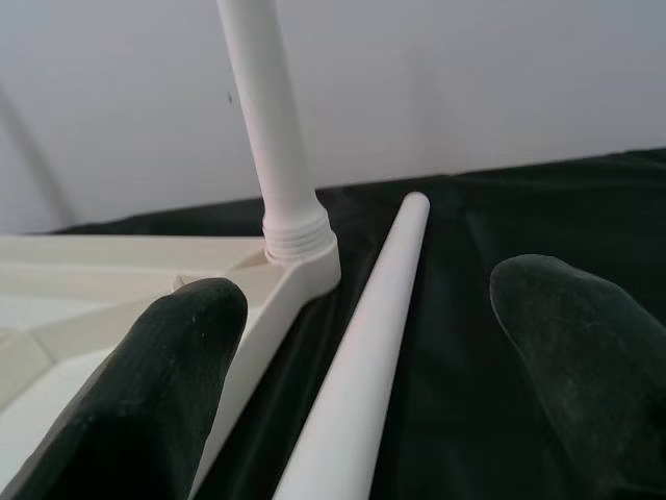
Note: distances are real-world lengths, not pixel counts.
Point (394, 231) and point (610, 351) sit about 297 millimeters from each other.
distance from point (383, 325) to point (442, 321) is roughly 50 millimeters
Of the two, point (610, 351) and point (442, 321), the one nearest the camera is point (610, 351).
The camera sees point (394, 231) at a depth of 360 millimeters.
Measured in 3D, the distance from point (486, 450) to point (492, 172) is 383 millimeters.
